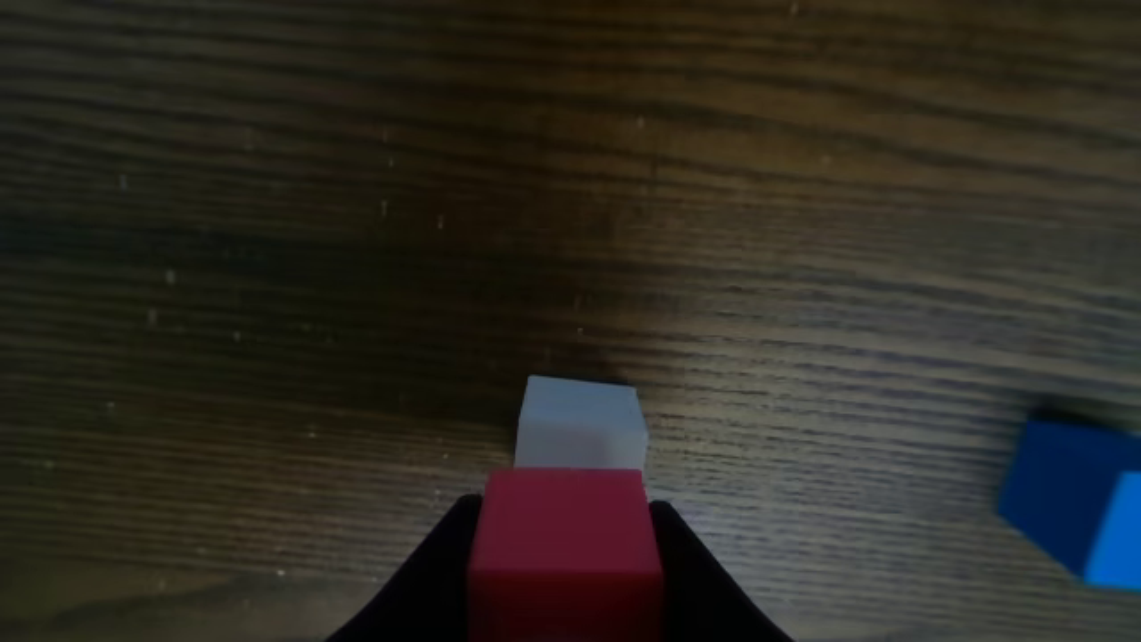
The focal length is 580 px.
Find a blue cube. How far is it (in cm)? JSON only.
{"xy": [1079, 500], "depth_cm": 12.3}
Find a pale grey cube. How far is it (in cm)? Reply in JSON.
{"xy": [583, 425], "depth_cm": 11.3}
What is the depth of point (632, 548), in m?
0.076
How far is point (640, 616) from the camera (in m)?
0.063
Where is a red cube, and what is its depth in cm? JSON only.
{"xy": [562, 557], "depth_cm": 7.3}
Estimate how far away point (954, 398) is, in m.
0.138
